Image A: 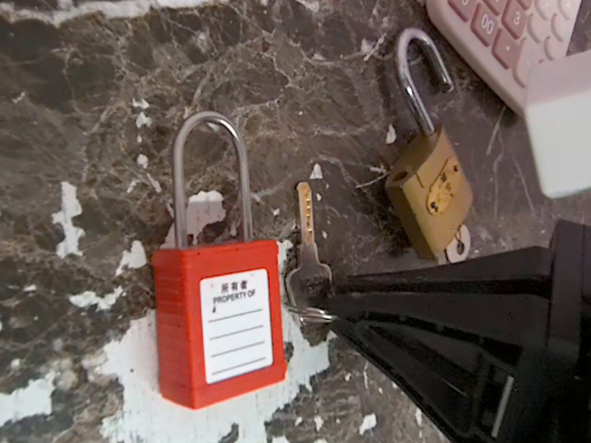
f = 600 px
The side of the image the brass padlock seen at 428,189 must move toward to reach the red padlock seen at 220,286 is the left.
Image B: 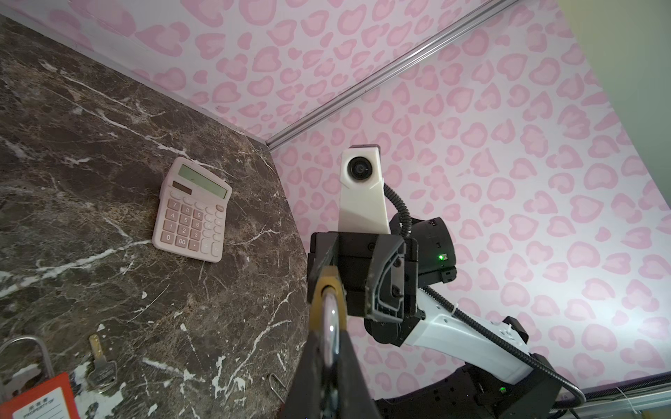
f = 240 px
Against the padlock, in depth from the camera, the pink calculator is farther.
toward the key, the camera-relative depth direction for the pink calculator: closer
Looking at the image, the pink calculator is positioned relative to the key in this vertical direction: up.
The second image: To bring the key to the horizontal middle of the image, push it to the right.
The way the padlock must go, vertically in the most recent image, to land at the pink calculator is up.
